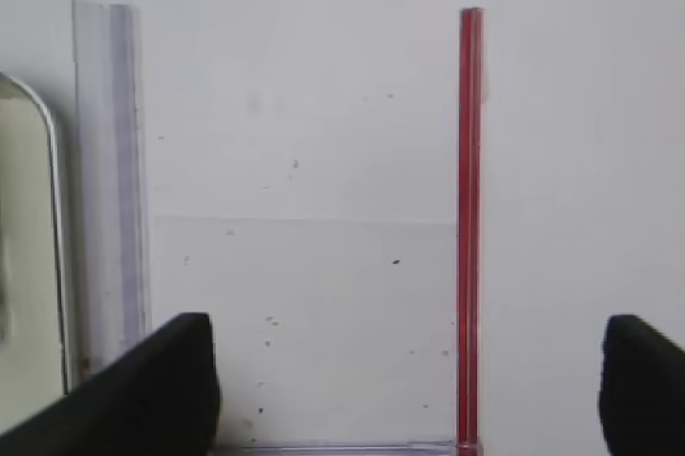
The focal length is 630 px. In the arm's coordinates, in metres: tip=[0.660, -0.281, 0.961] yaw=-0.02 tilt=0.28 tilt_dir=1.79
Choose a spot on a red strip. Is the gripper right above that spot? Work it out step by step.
Red strip: at (471, 222)
Spot straight below the gripper: (433, 216)
Error right in the picture ≈ 0.018 m
Error up in the picture ≈ -0.003 m
Picture right, in the arm's axes = (cos(yaw), sin(yaw)) = (cos(-0.02), sin(-0.02)) = (1.000, -0.020)
Picture up, in the arm's axes = (-sin(yaw), cos(yaw)) = (0.020, 1.000)
Move = error right × picture right + error up × picture up = 0.018 × (1.000, -0.020) + (-0.003) × (0.020, 1.000) = (0.018, -0.003) m
New position = tip + move = (0.660, -0.281) + (0.018, -0.003) = (0.678, -0.284) m
Distance to move = √(0.018² + (-0.003)²) = 0.018 m
Lined up (within 0.02 m)? 0.018 < 0.02, so yes
